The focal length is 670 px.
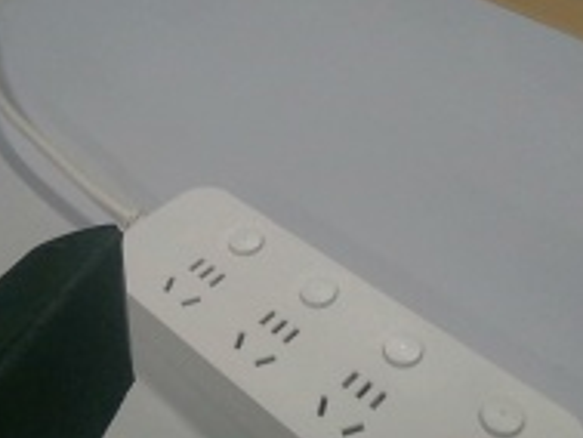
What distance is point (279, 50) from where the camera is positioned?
1.494ft

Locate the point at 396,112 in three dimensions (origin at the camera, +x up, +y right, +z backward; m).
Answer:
(0.064, 0.063, -0.401)

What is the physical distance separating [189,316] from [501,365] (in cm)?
12.9

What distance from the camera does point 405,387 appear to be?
0.775 ft

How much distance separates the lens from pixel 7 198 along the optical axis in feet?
1.197

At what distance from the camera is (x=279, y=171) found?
370mm

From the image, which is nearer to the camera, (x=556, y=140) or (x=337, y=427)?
(x=337, y=427)

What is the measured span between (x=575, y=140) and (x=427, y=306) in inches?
5.96

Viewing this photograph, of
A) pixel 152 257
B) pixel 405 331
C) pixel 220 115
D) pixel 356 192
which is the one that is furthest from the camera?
pixel 220 115

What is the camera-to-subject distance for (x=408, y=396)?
0.766ft

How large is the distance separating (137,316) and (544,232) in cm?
19.7

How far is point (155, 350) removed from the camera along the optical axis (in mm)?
287

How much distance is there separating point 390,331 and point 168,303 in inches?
3.47

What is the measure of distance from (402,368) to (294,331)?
4.3 cm

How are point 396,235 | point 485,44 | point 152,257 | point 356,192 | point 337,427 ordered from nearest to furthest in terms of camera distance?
point 337,427 < point 152,257 < point 396,235 < point 356,192 < point 485,44

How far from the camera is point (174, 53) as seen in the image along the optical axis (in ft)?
1.512

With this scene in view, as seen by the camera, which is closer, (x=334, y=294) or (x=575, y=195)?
(x=334, y=294)

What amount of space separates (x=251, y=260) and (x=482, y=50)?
0.821 feet

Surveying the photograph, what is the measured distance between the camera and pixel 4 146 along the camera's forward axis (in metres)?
0.397

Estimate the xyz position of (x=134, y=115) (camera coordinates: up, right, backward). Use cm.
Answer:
(6.3, -9.5, -41.2)

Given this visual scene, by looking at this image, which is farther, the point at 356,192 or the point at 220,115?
the point at 220,115

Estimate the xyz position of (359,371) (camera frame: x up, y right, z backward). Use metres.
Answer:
(-0.055, 0.025, -0.241)

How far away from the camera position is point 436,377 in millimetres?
238
